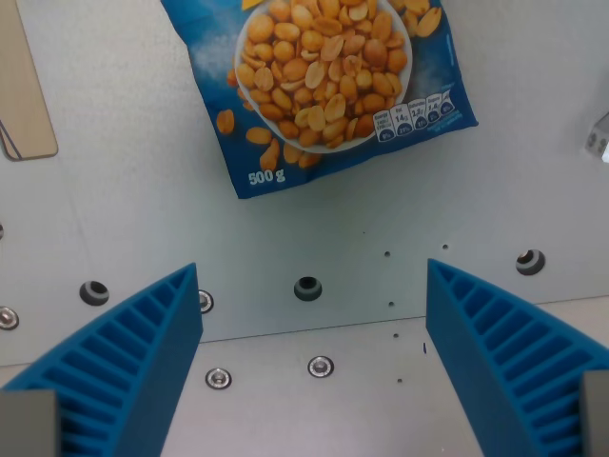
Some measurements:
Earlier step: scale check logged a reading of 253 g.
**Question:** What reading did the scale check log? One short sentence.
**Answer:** The scale check logged 253 g.

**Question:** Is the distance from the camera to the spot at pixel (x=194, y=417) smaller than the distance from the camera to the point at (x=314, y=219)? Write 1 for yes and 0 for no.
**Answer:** 0

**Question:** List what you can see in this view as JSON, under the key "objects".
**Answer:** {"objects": ["blue bag of peanuts", "beige flat piece", "pale table surface with holes and screws", "clear or silver item at the right edge", "blue gripper fingers"]}

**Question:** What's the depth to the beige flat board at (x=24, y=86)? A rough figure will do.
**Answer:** 12 in

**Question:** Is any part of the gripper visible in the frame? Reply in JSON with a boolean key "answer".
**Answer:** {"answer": true}

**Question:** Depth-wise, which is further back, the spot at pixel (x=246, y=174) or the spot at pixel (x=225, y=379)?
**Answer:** the spot at pixel (x=225, y=379)

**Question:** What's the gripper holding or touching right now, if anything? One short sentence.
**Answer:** The gripper is open and isn't holding anything.

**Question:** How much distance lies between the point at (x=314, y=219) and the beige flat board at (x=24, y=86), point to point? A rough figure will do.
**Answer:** 7 in

